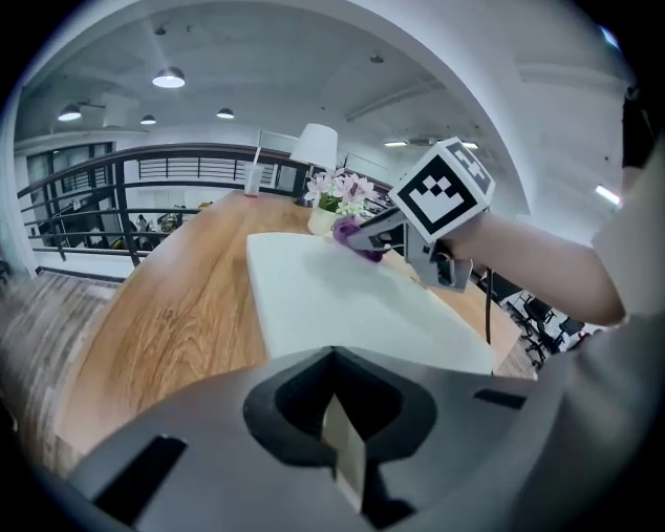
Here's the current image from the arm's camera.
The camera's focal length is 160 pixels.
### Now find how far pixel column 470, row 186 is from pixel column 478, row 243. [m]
0.066 m

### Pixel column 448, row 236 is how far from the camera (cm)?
14.8 cm

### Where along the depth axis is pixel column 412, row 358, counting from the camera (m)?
0.131 m

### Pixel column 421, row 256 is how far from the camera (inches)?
6.2 in

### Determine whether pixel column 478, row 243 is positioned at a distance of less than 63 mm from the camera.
Nope

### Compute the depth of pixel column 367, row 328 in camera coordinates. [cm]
14.5 cm

